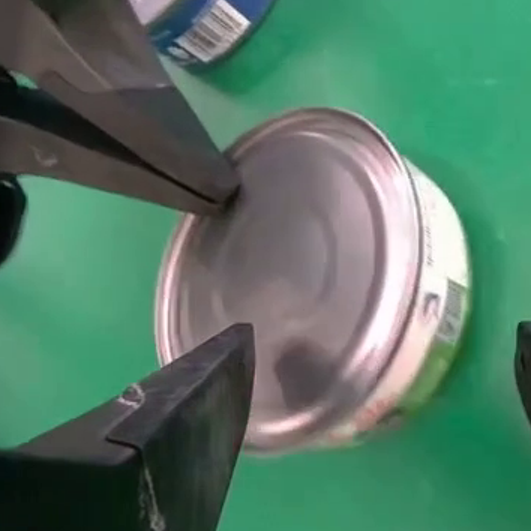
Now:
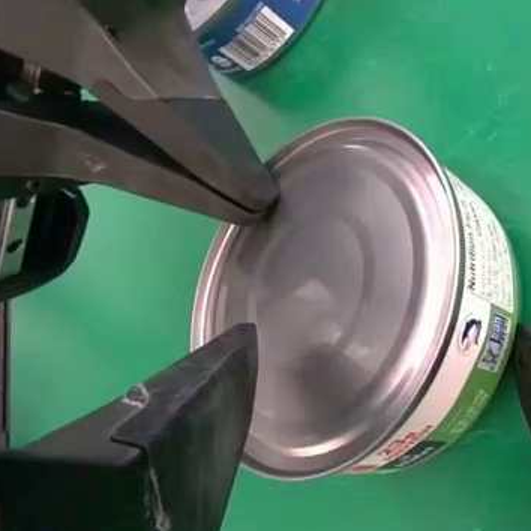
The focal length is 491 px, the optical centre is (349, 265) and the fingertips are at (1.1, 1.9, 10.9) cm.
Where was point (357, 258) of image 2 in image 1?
[319, 245]
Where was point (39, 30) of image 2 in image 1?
out of view
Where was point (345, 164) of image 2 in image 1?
[305, 151]
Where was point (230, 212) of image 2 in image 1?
[191, 202]
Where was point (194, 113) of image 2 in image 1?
[148, 103]
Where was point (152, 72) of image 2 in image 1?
[98, 60]
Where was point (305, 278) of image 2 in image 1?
[268, 268]
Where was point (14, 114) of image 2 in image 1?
out of view
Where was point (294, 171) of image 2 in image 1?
[253, 160]
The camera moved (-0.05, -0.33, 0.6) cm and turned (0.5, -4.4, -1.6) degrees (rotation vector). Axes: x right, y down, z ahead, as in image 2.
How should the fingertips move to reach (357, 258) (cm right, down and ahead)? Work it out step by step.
Same point in image 1: (319, 245)
Lens distortion: small
Without the rotation = (319, 245) rotated by (-0.5, 4.4, 1.6) degrees = (357, 249)
Parallax in y = 249 - 258 = -9 px, too small to triangulate
Estimated depth ≈ 11.3 cm
Right of the camera = (x - centre x) × depth / focal length = (357 - 349) × 11.3 / 491 = 0.2 cm
Down from the camera = (y - centre y) × depth / focal length = (258 - 265) × 11.3 / 491 = -0.2 cm
Offset = (right, down, depth) - fingertips = (0.2, -0.2, 11.3) - (1.1, 1.9, 10.9) = (-0.9, -2.1, 0.4) cm
Would the fingertips close on that exact spot? maybe
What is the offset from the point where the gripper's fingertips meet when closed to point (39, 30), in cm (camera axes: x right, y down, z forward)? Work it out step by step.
Same point in image 1: out of view, so can't triangulate
Estimated depth ≈ 12.5 cm
Right of the camera ≈ -8.0 cm
Down from the camera ≈ -6.1 cm
Offset = (right, down, depth) - fingertips = (-8.0, -6.1, 12.5) - (1.1, 1.9, 10.9) = (-9.1, -8.0, 1.6) cm
Would the fingertips close on that exact spot? no
